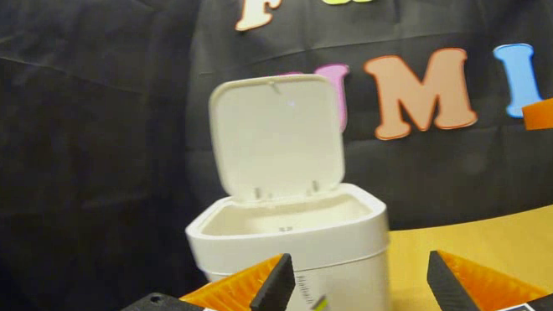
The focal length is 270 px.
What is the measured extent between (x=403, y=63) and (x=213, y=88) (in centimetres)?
73.7

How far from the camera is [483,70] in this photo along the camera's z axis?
1.862ft

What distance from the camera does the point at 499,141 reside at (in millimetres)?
565

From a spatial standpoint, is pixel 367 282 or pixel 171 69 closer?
pixel 367 282

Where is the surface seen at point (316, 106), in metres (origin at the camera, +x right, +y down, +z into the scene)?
(0.055, -0.078, 0.365)

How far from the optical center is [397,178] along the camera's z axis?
71.9cm

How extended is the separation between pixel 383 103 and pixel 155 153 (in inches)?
32.44

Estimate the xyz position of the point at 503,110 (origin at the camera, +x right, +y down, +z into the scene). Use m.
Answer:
(0.650, -0.139, 0.550)

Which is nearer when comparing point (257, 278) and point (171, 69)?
point (257, 278)

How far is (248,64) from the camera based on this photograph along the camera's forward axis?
0.954m

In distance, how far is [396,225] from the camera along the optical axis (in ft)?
2.412

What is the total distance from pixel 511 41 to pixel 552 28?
20.3 cm

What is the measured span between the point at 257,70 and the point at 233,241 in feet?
2.719

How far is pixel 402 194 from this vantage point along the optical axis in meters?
0.716

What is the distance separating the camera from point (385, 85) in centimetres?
71.5

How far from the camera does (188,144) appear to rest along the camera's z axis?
113.2 cm

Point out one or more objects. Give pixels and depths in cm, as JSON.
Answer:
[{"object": "white garbage bin", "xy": [326, 293], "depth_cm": 21.4}]
